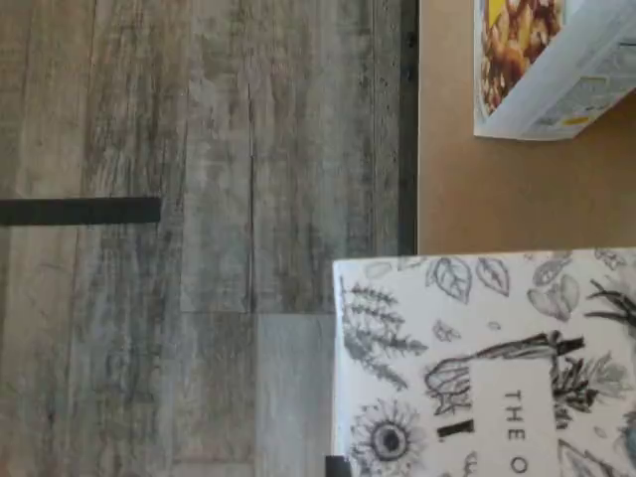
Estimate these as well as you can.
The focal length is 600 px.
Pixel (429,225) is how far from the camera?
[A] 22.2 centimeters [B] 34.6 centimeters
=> B
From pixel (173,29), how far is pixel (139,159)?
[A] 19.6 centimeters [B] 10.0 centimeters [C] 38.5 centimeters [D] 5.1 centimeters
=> B
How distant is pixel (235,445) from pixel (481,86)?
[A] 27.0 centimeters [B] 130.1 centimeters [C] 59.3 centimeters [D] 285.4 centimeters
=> A
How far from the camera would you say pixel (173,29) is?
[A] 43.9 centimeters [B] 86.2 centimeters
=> A
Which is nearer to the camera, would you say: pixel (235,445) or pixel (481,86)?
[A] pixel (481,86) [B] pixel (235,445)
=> A
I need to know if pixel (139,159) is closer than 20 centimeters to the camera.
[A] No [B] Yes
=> A
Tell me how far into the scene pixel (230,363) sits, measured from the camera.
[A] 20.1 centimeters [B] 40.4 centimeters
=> B
